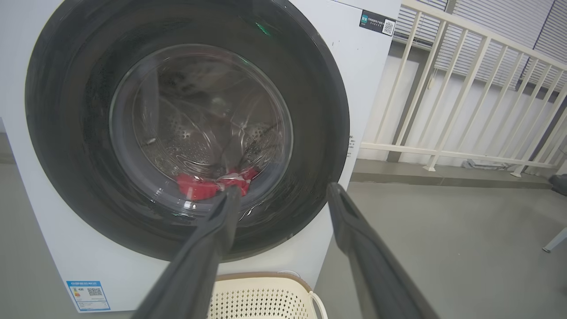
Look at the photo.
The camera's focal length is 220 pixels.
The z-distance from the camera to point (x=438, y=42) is 121 cm.
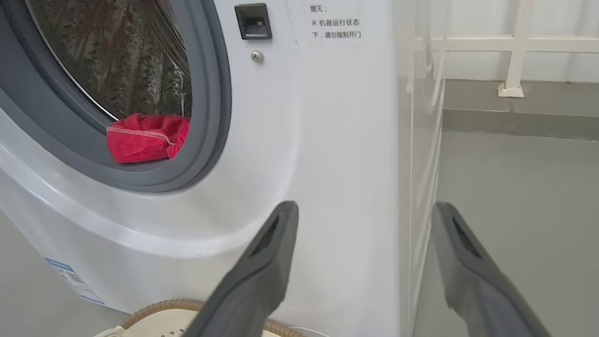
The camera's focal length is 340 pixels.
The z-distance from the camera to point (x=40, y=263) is 83 cm.
